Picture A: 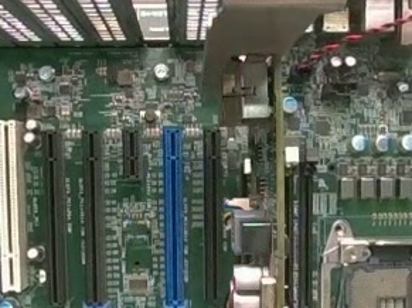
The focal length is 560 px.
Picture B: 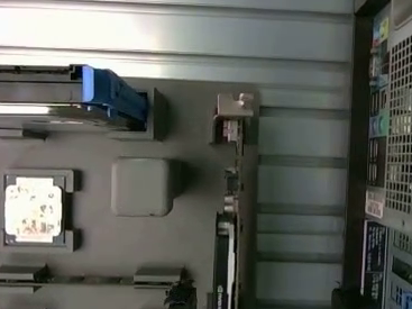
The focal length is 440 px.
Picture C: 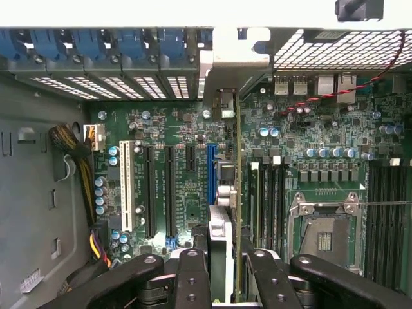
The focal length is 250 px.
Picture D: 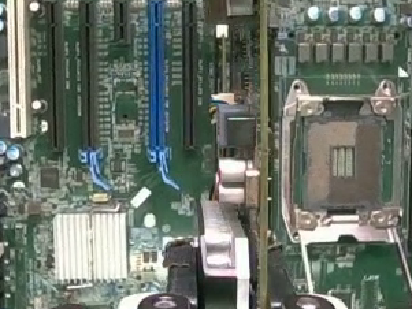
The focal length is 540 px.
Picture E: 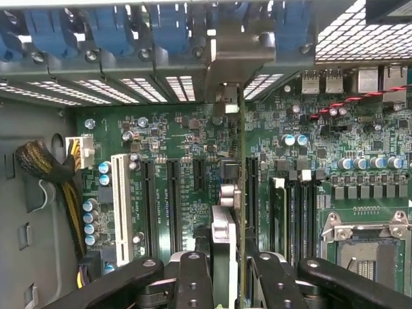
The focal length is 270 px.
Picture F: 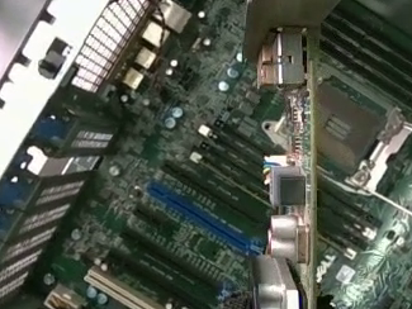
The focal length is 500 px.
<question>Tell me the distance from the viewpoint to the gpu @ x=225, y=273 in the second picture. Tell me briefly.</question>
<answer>Estimated at 11.1 in.</answer>
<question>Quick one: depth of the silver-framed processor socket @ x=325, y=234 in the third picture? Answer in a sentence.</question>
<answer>The depth is 10.2 in.</answer>
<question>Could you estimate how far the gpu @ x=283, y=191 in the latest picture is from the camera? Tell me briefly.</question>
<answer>Close to 5.5 in.</answer>
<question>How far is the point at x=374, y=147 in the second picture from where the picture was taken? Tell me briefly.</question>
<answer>Around 12.8 in.</answer>
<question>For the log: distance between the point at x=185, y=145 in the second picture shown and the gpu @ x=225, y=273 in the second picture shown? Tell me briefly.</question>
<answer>4.7 in</answer>
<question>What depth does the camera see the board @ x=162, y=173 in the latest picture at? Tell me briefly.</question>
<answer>Roughly 15.5 in from the viewpoint.</answer>
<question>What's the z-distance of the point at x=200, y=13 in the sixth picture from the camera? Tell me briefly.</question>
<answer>15.1 in or so.</answer>
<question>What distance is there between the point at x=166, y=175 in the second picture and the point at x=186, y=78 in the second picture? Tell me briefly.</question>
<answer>About 6.4 in, straight-line.</answer>
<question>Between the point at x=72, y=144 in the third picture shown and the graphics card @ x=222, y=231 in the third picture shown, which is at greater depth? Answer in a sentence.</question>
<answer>My answer is the point at x=72, y=144 in the third picture shown.</answer>
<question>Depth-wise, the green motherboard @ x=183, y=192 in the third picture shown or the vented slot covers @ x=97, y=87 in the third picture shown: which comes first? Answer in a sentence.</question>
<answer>The vented slot covers are in front.</answer>
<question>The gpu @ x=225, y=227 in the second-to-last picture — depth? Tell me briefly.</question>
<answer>Looks like 5.1 in.</answer>
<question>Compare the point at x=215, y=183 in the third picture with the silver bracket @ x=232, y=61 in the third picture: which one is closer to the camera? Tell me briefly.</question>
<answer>the silver bracket @ x=232, y=61 in the third picture</answer>
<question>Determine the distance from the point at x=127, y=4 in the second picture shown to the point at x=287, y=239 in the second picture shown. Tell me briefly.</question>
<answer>Roughly 9.1 in in a straight line.</answer>
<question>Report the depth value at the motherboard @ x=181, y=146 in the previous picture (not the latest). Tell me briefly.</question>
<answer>8.4 in, roughly.</answer>
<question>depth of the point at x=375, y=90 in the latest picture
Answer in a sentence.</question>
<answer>The camera is 15.1 in from the point at x=375, y=90 in the latest picture.</answer>
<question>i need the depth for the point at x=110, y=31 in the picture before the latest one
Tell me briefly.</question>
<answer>3.5 in.</answer>
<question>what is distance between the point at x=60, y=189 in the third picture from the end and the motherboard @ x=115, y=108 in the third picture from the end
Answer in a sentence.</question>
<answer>It comes to 2.4 in.</answer>
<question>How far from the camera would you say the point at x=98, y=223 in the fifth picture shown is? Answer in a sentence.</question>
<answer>That's 8.5 in.</answer>
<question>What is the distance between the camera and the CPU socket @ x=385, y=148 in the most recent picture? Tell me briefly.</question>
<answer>About 14.8 in.</answer>
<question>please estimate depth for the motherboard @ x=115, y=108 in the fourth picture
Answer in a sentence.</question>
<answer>Its depth is about 13.0 in.</answer>
